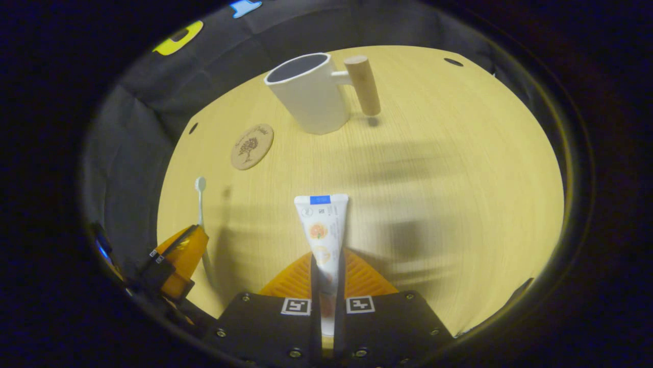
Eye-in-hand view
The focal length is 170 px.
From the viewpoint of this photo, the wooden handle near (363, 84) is 10.8 centimetres away.
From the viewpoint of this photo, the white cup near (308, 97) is 13.0 centimetres away.
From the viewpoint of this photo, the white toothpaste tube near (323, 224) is 13.0 centimetres away.
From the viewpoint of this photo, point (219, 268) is 17.8 centimetres away.
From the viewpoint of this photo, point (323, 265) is 11.9 centimetres away.
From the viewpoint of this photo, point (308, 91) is 12.3 centimetres away.
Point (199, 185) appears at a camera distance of 16.4 centimetres.
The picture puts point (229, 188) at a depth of 21.4 centimetres.
